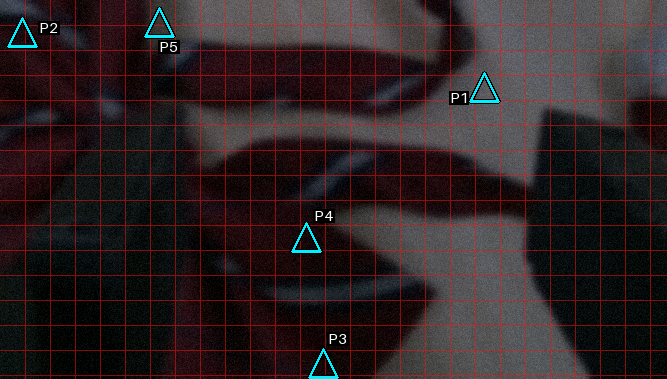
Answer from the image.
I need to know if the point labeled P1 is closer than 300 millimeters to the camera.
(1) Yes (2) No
1
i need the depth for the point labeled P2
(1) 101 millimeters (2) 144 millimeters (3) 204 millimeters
2
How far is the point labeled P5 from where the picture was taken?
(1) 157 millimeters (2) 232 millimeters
1
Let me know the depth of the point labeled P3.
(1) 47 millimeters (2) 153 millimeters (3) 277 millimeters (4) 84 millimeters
2
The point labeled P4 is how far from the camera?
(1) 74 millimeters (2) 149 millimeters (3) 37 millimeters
2
